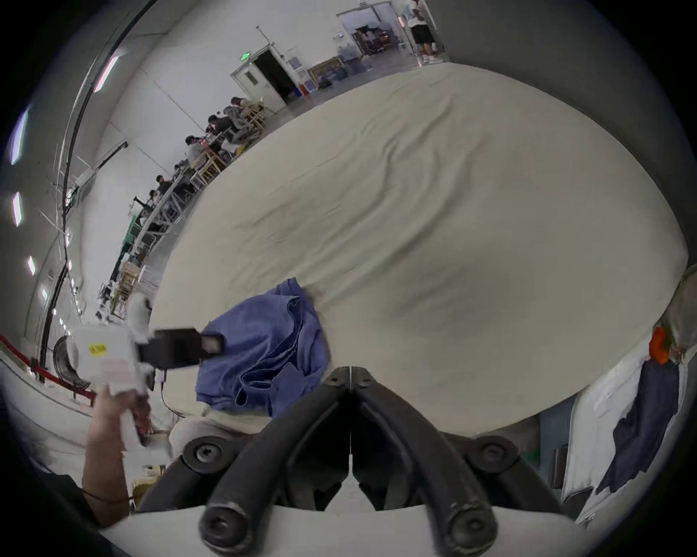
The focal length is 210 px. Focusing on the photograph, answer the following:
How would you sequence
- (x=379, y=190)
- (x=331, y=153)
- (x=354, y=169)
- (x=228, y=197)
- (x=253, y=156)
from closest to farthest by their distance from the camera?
(x=379, y=190) < (x=354, y=169) < (x=331, y=153) < (x=228, y=197) < (x=253, y=156)

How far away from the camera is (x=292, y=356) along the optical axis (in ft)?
0.840

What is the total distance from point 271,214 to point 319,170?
0.166m

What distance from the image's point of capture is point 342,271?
0.298 metres

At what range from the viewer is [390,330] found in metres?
0.233

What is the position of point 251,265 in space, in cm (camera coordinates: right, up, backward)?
(-21.3, 2.9, -42.1)

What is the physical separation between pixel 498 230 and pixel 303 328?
0.294 m

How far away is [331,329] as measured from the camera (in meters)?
0.268

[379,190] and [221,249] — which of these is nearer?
[379,190]

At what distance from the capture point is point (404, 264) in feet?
0.859

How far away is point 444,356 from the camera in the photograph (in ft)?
0.636

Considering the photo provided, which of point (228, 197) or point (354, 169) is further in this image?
point (228, 197)

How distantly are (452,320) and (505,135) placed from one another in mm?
409

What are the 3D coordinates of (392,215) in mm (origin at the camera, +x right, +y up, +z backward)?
(68, 99, -307)

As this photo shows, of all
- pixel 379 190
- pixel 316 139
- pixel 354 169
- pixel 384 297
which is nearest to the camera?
pixel 384 297

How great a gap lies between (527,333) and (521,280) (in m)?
0.063

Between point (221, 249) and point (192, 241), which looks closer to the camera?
point (221, 249)

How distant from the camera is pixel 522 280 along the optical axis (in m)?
0.185

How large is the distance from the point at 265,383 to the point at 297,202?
380 mm

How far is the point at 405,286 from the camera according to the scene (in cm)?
24.9

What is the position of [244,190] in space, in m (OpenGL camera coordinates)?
(-0.397, 0.337, -0.682)

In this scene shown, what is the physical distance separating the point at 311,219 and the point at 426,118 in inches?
15.94

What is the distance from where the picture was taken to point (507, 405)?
141 millimetres
